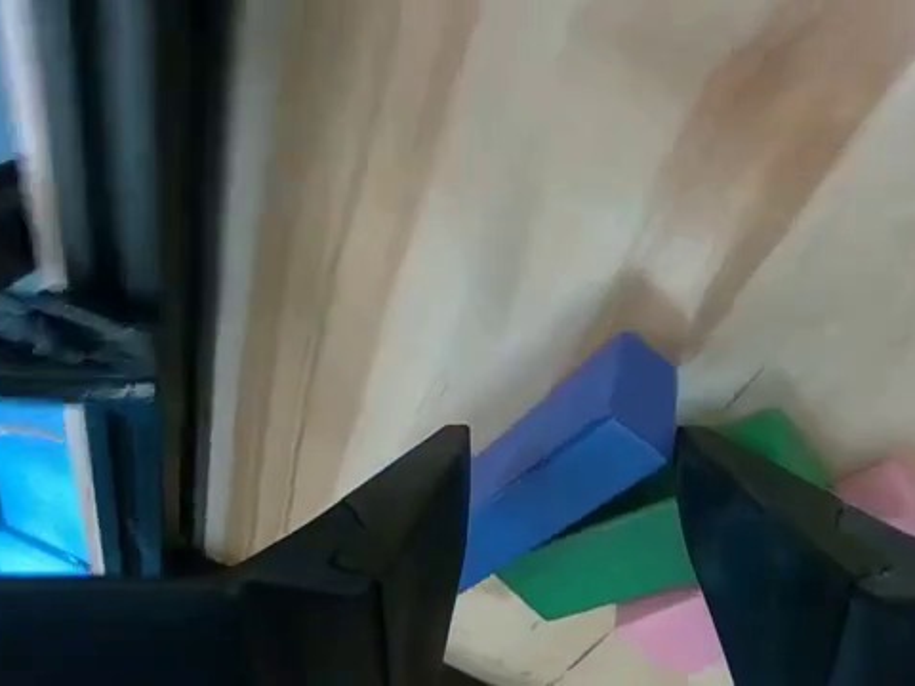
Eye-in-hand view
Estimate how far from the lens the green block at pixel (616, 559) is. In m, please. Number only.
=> 0.123
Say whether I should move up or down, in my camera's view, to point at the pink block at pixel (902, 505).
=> down
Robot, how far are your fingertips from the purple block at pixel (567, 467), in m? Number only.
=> 0.007
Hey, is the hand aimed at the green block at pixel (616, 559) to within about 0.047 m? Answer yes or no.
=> yes
